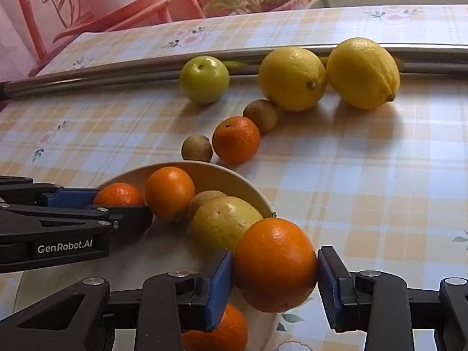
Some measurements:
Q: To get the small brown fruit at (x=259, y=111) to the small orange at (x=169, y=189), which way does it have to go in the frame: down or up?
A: Down.
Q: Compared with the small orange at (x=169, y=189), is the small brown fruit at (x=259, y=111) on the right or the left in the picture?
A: Right.
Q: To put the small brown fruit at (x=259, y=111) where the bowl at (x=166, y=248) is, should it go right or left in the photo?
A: Left.
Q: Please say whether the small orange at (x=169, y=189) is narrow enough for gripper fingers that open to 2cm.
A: No.
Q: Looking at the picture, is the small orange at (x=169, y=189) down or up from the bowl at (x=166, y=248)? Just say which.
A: Up.
